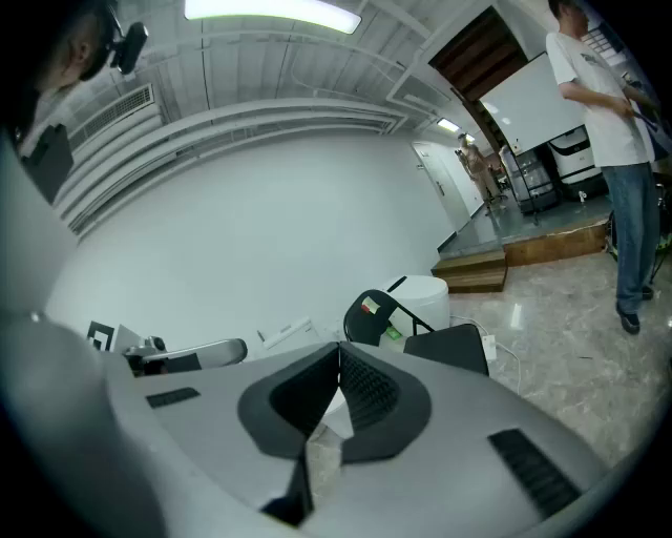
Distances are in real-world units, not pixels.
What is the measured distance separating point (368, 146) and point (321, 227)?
1.703m

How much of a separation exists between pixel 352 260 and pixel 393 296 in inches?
23.57

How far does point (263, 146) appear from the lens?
59.26 inches

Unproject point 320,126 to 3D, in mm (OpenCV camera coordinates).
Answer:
(-194, -1758, 1646)

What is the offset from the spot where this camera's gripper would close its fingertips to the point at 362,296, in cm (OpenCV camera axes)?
(14.1, 10.9, 67.6)

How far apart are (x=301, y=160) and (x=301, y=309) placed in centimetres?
167.3

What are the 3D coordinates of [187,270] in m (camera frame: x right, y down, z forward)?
(-1.279, 0.051, 1.075)

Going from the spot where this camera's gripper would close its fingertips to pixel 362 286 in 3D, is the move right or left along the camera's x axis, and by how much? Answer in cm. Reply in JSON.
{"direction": "right", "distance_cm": 29.8}

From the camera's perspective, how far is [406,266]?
2.014m

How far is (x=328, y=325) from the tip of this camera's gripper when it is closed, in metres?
1.481

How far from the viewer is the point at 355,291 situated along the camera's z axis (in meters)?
1.659

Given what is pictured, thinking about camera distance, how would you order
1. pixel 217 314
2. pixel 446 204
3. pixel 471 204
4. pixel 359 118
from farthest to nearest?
pixel 471 204 > pixel 446 204 > pixel 359 118 > pixel 217 314

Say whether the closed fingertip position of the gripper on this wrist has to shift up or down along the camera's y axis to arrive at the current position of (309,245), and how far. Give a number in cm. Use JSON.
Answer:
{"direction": "up", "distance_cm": 24.4}

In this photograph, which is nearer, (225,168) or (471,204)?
(225,168)

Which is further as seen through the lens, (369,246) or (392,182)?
(392,182)

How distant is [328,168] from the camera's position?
1.786 meters

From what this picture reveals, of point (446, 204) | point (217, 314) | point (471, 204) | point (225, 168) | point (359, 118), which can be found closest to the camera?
point (217, 314)

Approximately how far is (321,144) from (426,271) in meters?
2.314

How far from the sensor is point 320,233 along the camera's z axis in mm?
1613

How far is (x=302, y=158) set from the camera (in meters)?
1.676

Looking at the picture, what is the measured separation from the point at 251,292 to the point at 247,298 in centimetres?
6.5

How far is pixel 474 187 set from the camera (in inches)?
150.36

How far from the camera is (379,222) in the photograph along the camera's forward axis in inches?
76.69

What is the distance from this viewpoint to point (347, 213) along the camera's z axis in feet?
5.826

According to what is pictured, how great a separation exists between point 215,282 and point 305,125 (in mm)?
2038

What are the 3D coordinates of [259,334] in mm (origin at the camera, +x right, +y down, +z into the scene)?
(-659, 607, 1237)
